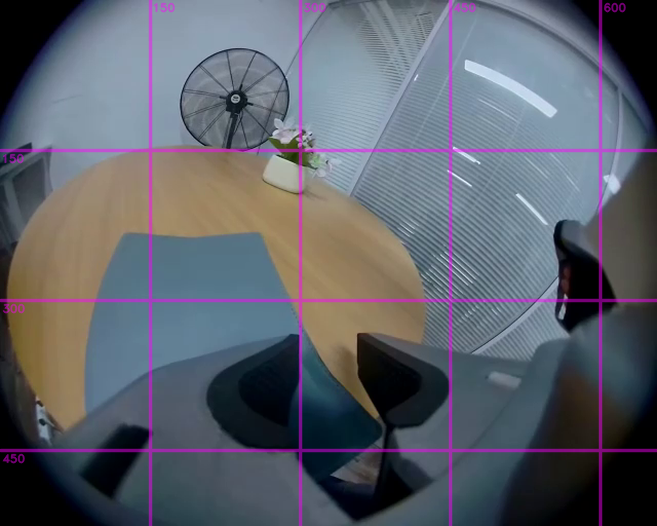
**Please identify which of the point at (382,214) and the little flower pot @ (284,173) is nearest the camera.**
little flower pot @ (284,173)

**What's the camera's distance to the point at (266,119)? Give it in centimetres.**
87.3

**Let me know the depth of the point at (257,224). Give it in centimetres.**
22.3

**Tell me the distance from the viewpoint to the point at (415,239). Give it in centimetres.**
68.3

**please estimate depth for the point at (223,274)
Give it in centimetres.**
12.1

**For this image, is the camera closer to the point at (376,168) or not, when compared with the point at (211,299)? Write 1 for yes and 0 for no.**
0

